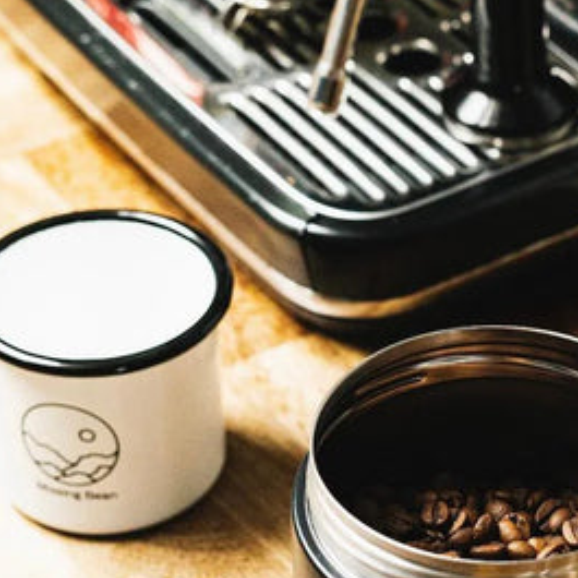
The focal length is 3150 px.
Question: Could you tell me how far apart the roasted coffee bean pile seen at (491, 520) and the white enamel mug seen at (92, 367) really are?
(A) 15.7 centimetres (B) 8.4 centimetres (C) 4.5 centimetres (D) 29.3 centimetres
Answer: A

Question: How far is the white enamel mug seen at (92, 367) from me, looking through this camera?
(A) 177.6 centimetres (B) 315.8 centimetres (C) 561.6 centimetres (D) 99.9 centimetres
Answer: D

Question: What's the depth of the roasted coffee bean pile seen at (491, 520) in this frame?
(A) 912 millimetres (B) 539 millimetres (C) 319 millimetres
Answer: A

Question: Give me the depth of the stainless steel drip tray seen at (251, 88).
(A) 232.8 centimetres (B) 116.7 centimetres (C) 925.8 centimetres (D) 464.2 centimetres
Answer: B

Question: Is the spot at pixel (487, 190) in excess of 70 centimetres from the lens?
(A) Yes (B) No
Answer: A

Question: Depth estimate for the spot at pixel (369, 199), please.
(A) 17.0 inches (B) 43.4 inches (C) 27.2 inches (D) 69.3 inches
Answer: B

